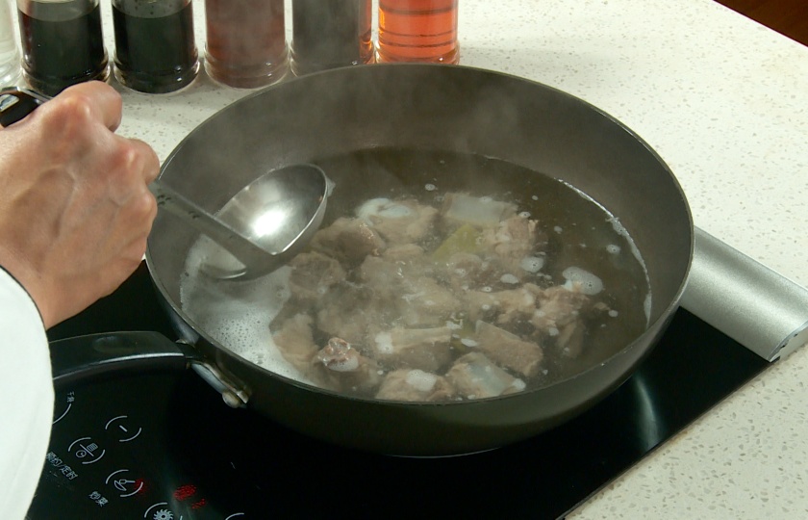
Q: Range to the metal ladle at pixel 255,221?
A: 82.7 cm
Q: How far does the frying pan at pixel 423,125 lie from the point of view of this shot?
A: 87.5 cm
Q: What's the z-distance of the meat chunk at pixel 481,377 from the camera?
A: 71.6 cm
